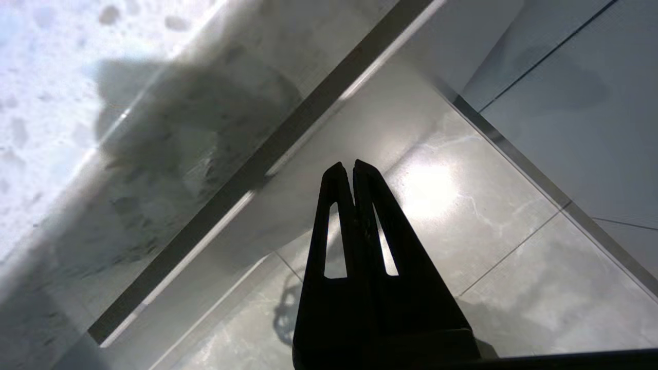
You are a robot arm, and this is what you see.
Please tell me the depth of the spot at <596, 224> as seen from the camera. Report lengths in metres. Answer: Roughly 0.721 m from the viewpoint.
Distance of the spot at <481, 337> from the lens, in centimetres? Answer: About 80.2 cm from the camera.
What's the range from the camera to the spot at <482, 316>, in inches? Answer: The spot at <482, 316> sits about 31.6 in away.
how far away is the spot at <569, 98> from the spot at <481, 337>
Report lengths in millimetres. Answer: That's roughly 613 mm.
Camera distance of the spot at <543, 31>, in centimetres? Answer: The spot at <543, 31> sits about 36.8 cm away.
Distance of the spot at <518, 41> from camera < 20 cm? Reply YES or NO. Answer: NO
